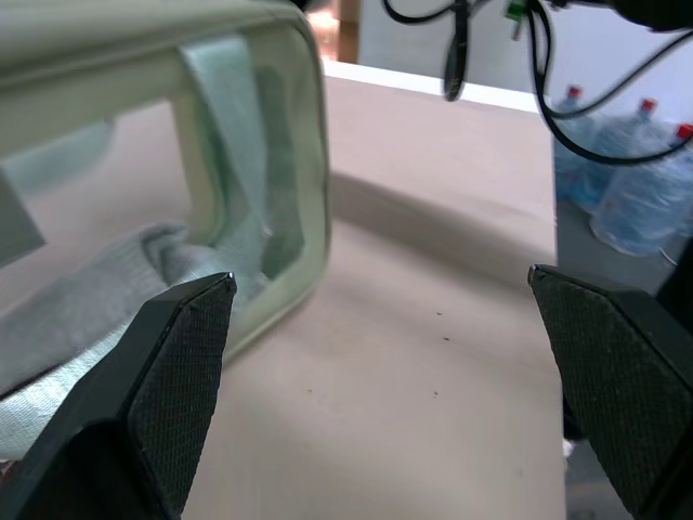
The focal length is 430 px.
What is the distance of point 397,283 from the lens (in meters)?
0.281

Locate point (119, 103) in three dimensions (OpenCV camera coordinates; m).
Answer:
(-0.074, -0.052, 0.138)

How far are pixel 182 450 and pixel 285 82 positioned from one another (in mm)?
171

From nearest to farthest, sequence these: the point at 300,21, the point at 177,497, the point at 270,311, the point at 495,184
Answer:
the point at 177,497
the point at 300,21
the point at 270,311
the point at 495,184

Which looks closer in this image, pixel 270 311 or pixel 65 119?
pixel 65 119

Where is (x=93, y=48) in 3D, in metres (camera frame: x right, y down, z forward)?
(-0.073, -0.062, 0.122)

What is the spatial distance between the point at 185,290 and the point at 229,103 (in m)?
0.112

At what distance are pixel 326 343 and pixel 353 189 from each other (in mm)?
180

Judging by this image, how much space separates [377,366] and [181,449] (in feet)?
0.541

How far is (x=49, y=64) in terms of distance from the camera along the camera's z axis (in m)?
0.115

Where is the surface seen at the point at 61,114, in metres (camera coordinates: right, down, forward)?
(-0.084, -0.043, 0.124)

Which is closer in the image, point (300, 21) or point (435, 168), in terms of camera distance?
point (300, 21)

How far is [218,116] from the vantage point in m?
0.172

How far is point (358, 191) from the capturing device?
0.377 meters

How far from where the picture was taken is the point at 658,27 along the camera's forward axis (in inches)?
10.01

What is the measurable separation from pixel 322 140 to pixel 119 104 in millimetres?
108

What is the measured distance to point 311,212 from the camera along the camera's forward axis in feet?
0.809

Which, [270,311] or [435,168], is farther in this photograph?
[435,168]

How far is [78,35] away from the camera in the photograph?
0.386 feet

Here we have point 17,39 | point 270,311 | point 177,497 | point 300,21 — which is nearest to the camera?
point 177,497

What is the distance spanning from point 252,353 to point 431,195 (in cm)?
22.2

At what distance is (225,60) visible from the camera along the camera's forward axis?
163 mm

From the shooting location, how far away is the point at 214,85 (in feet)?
0.537
